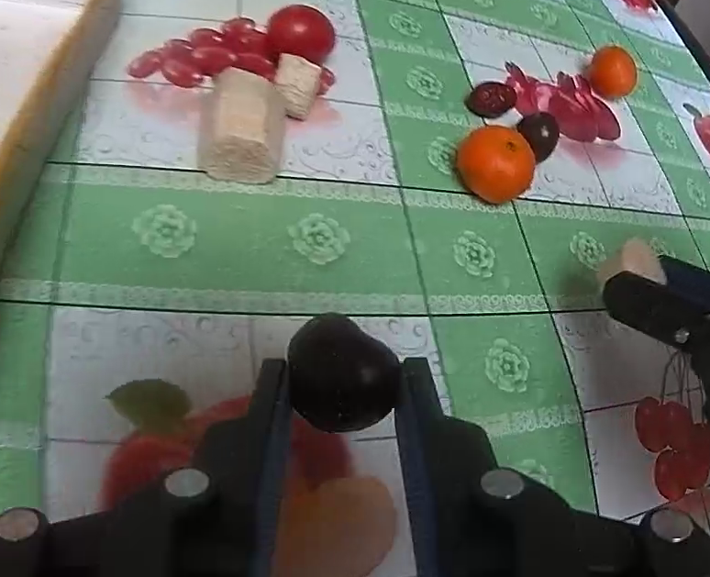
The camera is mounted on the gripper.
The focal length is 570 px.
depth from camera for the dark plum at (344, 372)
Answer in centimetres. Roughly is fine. approximately 11 centimeters
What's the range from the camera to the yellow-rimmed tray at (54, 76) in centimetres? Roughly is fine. approximately 16 centimeters
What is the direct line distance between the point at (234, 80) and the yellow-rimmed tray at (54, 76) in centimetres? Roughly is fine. approximately 7 centimeters
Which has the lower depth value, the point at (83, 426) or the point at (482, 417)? the point at (83, 426)
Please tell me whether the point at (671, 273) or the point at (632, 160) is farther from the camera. the point at (632, 160)
